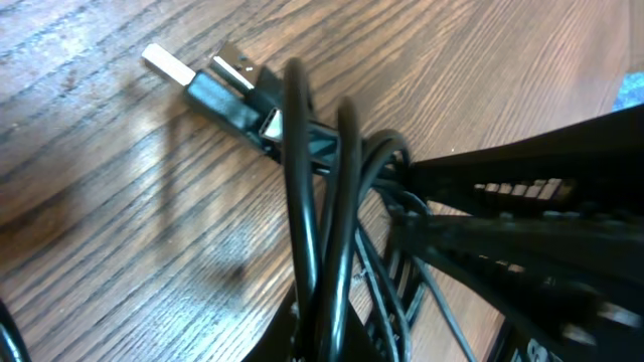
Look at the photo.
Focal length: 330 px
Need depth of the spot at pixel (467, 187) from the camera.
Roughly 12.4 cm.
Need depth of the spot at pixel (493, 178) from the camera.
Roughly 11.4 cm.
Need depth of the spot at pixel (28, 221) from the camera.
Roughly 9.4 cm.
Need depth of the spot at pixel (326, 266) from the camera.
Roughly 7.1 cm.
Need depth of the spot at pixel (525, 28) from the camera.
Roughly 30.6 cm.
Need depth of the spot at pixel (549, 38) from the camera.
Roughly 35.0 cm.
